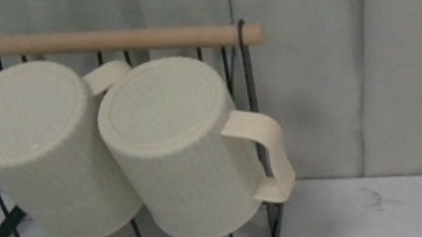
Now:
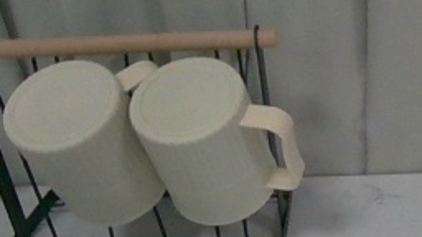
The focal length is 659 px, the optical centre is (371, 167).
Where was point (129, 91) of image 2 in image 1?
[98, 96]
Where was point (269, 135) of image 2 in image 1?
[255, 144]
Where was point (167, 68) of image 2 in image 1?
[141, 70]
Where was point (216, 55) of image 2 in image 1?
[198, 53]
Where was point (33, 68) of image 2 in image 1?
out of view
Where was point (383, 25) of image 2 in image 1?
[381, 18]
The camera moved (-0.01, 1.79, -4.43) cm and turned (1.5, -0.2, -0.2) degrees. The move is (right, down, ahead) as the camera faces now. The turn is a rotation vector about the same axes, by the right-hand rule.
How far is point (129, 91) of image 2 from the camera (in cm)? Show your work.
In image 1: (98, 96)
Lens distortion: small
Without the rotation = (98, 96) rotated by (-1.5, 0.2, 0.2) degrees = (102, 113)
Parallax in x = 102 - 129 = -27 px
Pixels from centre = 102 - 371 = -269 px
Depth = (focal length * move right - pixels from centre * move ahead) / parallax = (659 * (-0.01) - (-269) * (-4.43)) / (-27) = (-6.59 - 1191.67) / (-27) = -1198.26 / (-27) = 44.4 cm
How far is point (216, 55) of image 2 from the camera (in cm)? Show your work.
In image 1: (198, 53)
Lens distortion: small
Without the rotation = (198, 53) rotated by (-1.5, 0.2, 0.2) degrees = (202, 70)
Parallax in y = 70 - 55 = 15 px
Pixels from centre = 70 - 167 = -97 px
Depth = (focal length * move down - pixels from centre * move ahead) / parallax = (659 * 1.79 - (-97) * (-4.43)) / 15 = (1179.61 - 429.71) / 15 = 749.9 / 15 = 50.0 cm
